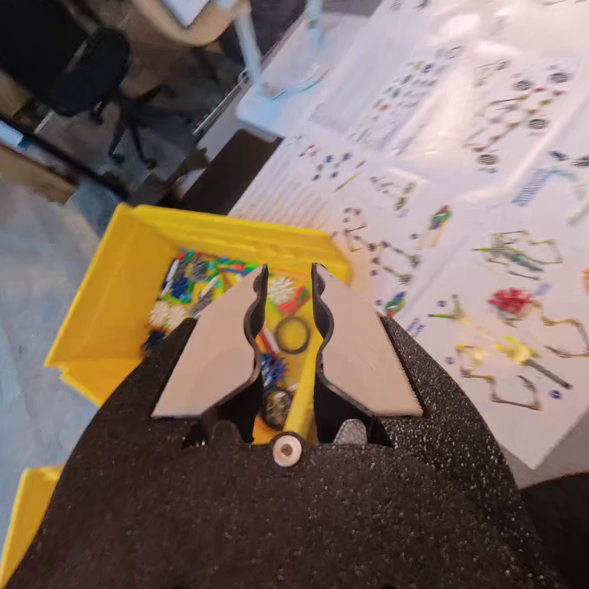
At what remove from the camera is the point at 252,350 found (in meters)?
0.081

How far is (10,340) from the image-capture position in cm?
170.6

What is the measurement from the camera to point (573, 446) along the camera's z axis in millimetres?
193

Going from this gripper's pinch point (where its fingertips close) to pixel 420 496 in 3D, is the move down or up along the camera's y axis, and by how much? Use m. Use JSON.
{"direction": "down", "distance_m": 0.052}

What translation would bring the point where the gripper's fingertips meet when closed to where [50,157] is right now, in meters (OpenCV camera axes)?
(-2.214, -1.229, 2.086)

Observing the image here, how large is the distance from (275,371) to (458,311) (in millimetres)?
199

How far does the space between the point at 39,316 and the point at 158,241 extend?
2019 mm

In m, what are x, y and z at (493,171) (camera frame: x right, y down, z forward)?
(0.213, -0.132, 0.264)

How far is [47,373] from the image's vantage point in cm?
148.2

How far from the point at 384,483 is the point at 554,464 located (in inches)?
10.10

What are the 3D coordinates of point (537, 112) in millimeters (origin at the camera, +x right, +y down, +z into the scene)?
(259, -193, 263)

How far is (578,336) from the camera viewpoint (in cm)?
20.8

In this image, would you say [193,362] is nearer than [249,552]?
No

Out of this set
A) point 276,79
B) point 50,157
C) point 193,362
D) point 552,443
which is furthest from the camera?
point 50,157

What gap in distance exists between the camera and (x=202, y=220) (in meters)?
0.259

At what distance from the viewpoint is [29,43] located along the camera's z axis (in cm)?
126.8

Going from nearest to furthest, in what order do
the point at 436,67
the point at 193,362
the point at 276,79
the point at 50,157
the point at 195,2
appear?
the point at 193,362 < the point at 195,2 < the point at 436,67 < the point at 276,79 < the point at 50,157

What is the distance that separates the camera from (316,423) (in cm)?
25.4

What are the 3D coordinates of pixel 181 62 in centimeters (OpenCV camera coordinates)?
(-85.8, -176.9, 188.1)

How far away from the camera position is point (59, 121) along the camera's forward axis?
2.372 meters

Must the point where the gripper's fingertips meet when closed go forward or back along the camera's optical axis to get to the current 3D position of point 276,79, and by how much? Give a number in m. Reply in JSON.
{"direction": "forward", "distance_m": 0.258}

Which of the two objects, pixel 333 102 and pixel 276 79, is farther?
pixel 276 79

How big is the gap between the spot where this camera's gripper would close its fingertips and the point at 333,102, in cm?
33.9

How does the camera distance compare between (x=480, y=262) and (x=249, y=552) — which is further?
(x=480, y=262)

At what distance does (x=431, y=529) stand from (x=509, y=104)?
1.331 feet

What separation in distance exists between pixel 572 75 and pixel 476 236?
0.661 ft

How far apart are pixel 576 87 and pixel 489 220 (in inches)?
6.57
